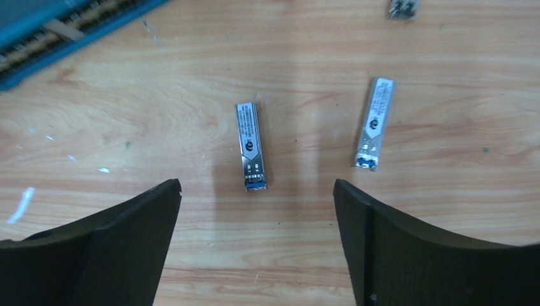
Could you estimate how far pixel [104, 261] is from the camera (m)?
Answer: 0.081 metres
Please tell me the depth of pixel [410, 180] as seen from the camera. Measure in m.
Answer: 0.175 metres
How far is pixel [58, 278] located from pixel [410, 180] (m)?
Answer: 0.180 metres
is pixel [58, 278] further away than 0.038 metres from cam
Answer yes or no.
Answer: Yes
